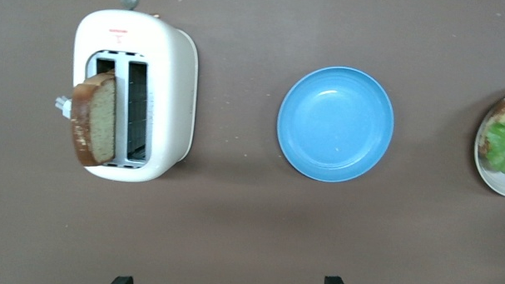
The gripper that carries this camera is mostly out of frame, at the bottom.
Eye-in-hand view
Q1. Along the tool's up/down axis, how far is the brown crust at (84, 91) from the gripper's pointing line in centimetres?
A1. Target offset 12.2 cm up.

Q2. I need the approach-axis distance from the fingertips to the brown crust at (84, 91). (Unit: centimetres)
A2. Roughly 19.8 cm ahead of the tips.

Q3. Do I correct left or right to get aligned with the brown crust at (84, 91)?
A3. Going by the photo, left.

